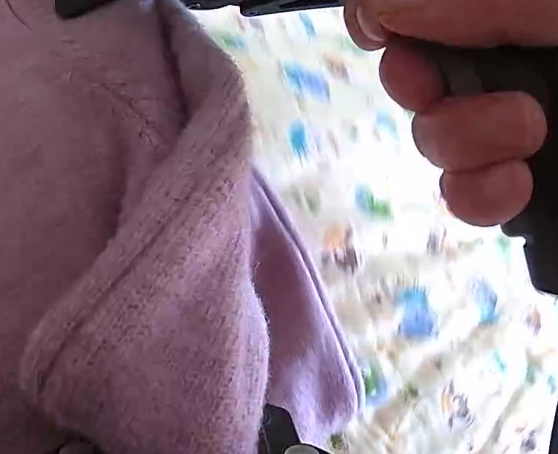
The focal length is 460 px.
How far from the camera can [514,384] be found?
0.364 meters

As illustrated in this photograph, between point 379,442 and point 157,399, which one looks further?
point 379,442

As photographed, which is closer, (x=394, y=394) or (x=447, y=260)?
(x=394, y=394)

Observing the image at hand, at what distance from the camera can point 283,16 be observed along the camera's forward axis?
0.432 m

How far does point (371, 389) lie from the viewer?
0.284 meters

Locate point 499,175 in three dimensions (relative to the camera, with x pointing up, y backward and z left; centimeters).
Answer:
(1.3, -10.2, -5.4)

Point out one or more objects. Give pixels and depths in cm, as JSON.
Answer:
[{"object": "yellow animal-print sheet", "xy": [422, 344], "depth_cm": 32.6}]

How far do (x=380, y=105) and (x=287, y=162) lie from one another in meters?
0.150

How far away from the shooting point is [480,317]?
37.7 centimetres

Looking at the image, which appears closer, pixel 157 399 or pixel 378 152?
pixel 157 399

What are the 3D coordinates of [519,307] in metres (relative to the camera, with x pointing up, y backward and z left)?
(-0.078, -0.418, -0.250)

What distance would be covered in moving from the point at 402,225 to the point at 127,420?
33.5 centimetres

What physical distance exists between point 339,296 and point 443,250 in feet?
0.448

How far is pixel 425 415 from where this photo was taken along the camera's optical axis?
0.293 m

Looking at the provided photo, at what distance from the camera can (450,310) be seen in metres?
0.360

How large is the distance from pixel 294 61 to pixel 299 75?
19 mm

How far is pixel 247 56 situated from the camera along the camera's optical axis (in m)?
0.377

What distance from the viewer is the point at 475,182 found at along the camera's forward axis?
107mm
